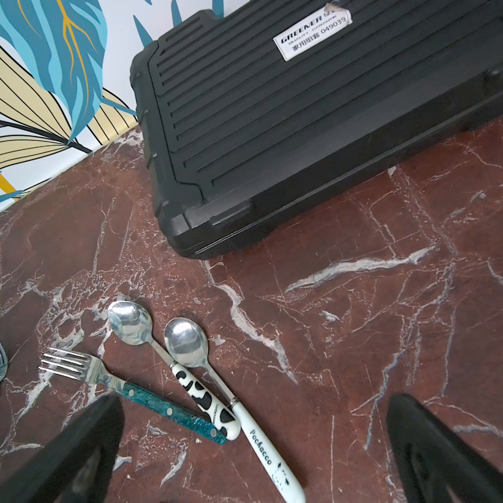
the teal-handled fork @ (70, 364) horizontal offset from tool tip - Left by 20.8 centimeters.
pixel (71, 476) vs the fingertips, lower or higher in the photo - Lower.
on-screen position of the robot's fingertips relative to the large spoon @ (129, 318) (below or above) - Below.
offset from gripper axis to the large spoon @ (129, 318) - Left by 12.8 centimeters; down by 10.1 centimeters.
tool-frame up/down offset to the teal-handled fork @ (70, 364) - Down by 16.5 centimeters.
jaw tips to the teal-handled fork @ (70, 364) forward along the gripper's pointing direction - 16.6 centimeters.
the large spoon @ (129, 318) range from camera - 28.7 centimeters.
